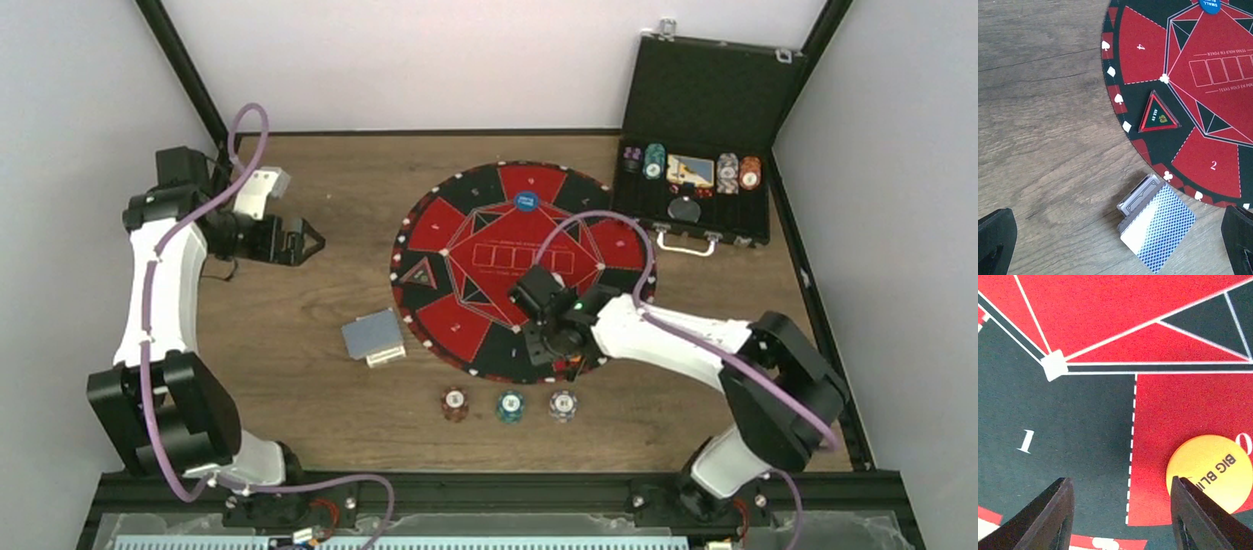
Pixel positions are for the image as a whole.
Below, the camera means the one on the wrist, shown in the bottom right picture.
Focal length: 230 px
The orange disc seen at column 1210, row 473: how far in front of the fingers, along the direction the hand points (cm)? 2.9 centimeters.
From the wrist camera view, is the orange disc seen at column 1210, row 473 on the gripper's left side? Nope.
